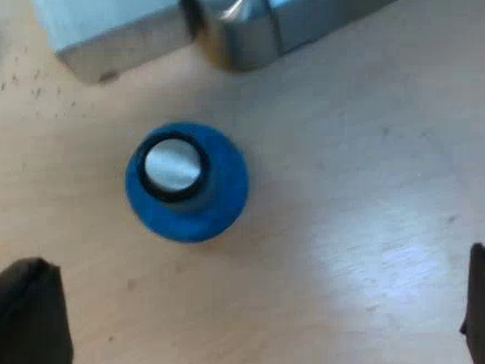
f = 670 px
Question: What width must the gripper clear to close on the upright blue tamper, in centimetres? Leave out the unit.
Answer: 5.1

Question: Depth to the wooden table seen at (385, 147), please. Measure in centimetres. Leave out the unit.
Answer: 29.4

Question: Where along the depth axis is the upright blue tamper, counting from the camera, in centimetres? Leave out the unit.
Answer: 22.1

